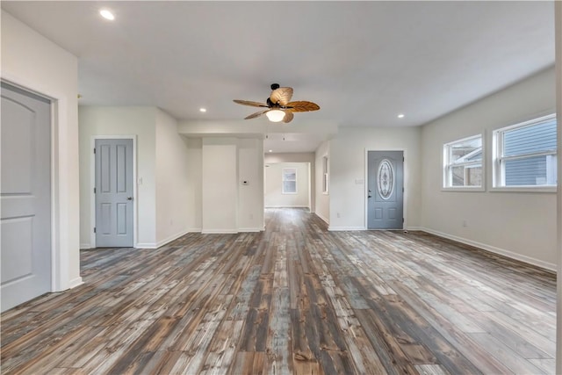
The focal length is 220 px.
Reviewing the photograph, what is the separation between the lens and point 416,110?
464cm

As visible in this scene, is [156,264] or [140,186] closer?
[156,264]

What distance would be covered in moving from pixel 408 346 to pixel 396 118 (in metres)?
4.92

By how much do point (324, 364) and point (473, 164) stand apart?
4918mm

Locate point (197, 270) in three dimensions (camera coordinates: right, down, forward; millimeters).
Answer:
(-1185, 1179, 3141)

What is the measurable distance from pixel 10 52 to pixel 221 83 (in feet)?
6.91

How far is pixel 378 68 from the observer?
297 centimetres

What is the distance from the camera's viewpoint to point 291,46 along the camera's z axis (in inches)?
97.5

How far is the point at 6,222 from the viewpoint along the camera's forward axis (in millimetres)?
2119

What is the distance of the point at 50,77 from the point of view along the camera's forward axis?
2436 millimetres

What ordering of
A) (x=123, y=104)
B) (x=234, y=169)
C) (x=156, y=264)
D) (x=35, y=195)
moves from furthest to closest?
1. (x=234, y=169)
2. (x=123, y=104)
3. (x=156, y=264)
4. (x=35, y=195)

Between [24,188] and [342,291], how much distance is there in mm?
3502

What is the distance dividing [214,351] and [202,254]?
8.31 feet

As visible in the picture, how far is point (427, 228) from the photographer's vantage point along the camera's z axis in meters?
5.75

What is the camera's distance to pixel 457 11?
2.00 metres

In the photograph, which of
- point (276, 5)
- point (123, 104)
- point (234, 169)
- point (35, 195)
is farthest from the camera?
point (234, 169)

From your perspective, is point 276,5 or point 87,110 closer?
point 276,5

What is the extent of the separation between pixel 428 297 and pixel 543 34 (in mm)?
2990

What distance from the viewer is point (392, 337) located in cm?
171

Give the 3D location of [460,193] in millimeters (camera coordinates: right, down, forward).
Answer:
(3785, 130, 4684)

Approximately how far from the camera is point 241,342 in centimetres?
165

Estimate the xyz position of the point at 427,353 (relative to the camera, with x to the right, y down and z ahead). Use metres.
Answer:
(1.02, 1.15, 1.55)

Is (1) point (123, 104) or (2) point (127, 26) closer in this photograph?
(2) point (127, 26)
